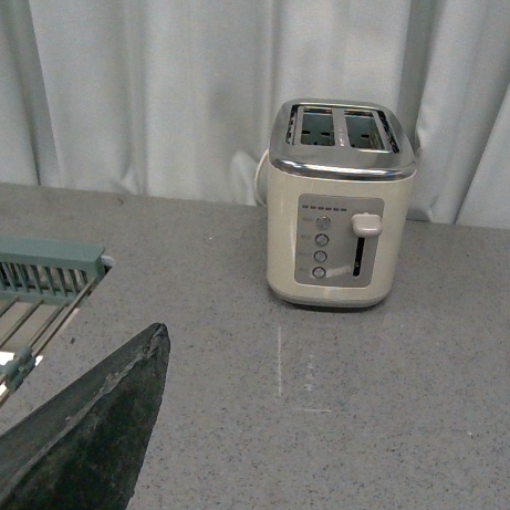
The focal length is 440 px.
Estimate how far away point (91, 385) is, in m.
0.076
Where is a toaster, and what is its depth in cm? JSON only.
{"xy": [341, 155], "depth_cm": 42.9}
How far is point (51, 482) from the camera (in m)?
0.062
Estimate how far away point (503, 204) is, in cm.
68.7
